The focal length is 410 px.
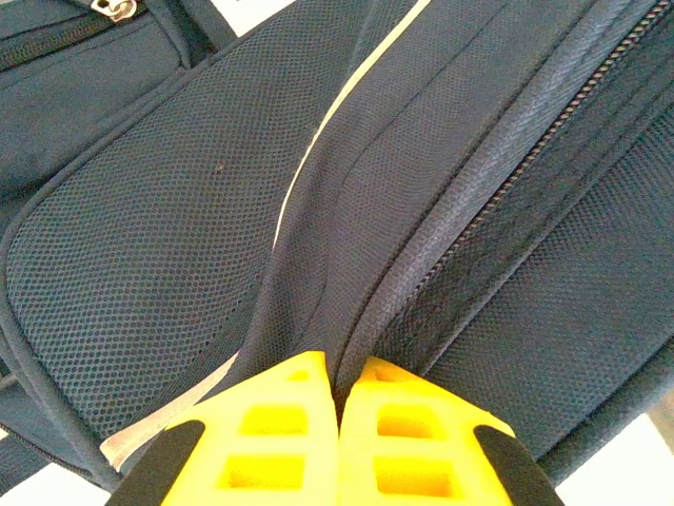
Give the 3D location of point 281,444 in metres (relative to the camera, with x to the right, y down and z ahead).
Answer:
(-0.008, 0.028, 0.060)

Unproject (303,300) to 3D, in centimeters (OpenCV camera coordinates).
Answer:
(-0.8, 1.3, 10.9)

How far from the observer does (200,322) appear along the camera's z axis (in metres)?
0.131

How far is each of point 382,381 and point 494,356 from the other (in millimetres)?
27

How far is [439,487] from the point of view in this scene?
60 mm

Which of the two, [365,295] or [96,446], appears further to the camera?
[96,446]

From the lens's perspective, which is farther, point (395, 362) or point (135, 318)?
point (135, 318)

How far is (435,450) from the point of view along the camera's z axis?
0.059m

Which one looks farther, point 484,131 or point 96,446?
point 96,446

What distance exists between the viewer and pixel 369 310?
77 millimetres

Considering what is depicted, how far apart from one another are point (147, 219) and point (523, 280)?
4.87 inches

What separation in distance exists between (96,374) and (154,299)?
0.027 m

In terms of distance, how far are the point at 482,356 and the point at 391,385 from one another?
0.081ft

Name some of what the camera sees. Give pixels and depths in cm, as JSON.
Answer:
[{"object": "student bag", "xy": [149, 233], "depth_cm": 14.4}]

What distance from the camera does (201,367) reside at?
4.94 inches

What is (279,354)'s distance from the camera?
0.354 feet

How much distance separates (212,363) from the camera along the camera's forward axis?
12.6 cm

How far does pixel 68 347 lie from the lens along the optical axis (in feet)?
0.412
